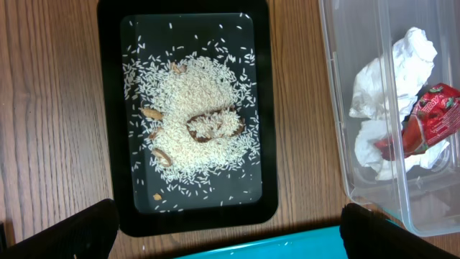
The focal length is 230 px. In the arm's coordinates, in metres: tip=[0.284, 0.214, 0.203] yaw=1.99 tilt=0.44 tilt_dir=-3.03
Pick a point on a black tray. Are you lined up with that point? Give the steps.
Black tray: at (122, 14)
Spot straight below the gripper: (206, 151)
Gap right in the picture: about -0.103 m
Gap up in the picture: about 0.166 m
Picture right, in the arm's axes = (cos(yaw), sin(yaw)) = (cos(1.99), sin(1.99)) = (-0.407, 0.913)
Picture up, in the arm's axes = (-sin(yaw), cos(yaw)) = (-0.913, -0.407)
Move = gap right * picture right + gap up * picture up = -0.103 * (-0.407, 0.913) + 0.166 * (-0.913, -0.407) = (-0.110, -0.162) m
Target = tip + move = (0.284, 0.214) + (-0.110, -0.162) = (0.174, 0.052) m
Distance to move = sqrt((-0.110)^2 + (-0.162)^2) = 0.196 m
Lined up (within 0.02 m)? 0.196 >= 0.02, so no
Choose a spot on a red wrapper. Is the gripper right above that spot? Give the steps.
Red wrapper: at (433, 124)
Spot straight below the gripper: (206, 151)
Gap right in the picture: about 0.293 m
Gap up in the picture: about 0.038 m
Picture right, in the arm's axes = (cos(yaw), sin(yaw)) = (cos(1.99), sin(1.99)) = (-0.407, 0.913)
Picture up, in the arm's axes = (-sin(yaw), cos(yaw)) = (-0.913, -0.407)
Move = gap right * picture right + gap up * picture up = 0.293 * (-0.407, 0.913) + 0.038 * (-0.913, -0.407) = (-0.154, 0.252) m
Target = tip + move = (0.284, 0.214) + (-0.154, 0.252) = (0.130, 0.466) m
Distance to move = sqrt((-0.154)^2 + 0.252^2) = 0.295 m
Lined up (within 0.02 m)? 0.295 >= 0.02, so no
